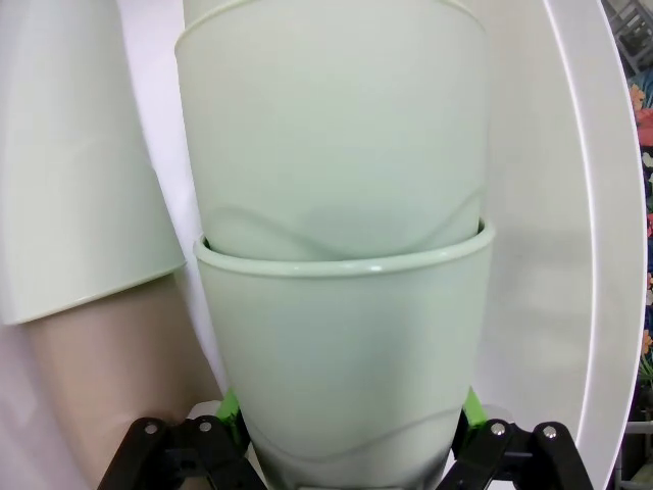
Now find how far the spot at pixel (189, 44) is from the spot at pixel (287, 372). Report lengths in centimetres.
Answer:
7 centimeters
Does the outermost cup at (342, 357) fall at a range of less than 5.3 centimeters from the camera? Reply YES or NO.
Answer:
NO
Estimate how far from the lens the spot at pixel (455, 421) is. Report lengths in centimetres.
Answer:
9 centimeters
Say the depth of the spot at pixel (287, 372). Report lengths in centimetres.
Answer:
7 centimeters
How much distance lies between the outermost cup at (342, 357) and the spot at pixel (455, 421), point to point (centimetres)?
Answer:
5 centimeters
